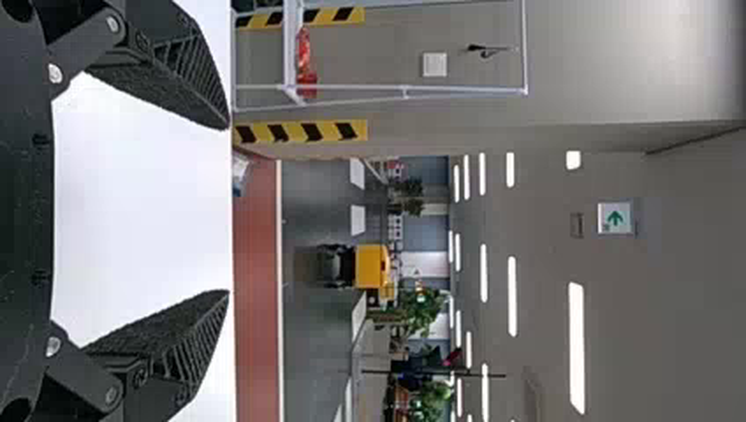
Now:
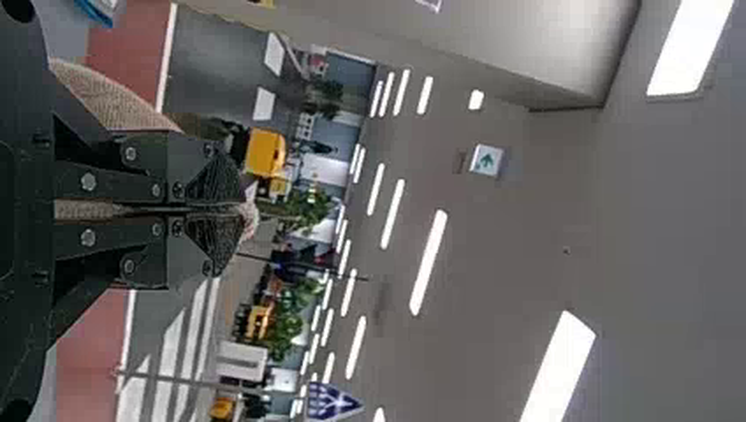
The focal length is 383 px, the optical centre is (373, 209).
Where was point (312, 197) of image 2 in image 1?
[421, 296]
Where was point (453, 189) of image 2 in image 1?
[579, 256]
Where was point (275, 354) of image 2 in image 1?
out of view
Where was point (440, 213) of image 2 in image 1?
[573, 286]
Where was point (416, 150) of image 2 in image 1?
[517, 223]
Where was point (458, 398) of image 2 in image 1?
out of view
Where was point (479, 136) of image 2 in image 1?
[592, 194]
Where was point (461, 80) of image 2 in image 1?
[556, 145]
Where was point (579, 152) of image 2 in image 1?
[740, 182]
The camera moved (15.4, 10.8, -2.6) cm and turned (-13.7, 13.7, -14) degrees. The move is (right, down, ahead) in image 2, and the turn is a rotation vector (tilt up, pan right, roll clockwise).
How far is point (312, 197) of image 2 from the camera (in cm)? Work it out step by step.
Match in image 1: (421, 296)
Lens distortion: small
Corrected for the turn = (421, 296) rotated by (13.7, -13.7, 14) degrees = (318, 201)
Parallax in x = 318 - 312 = 6 px, too small to triangulate
Estimated depth ≈ 964.2 cm
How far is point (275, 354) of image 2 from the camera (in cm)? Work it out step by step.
Match in image 1: out of view, so can't triangulate
Estimated depth ≈ 1031.4 cm
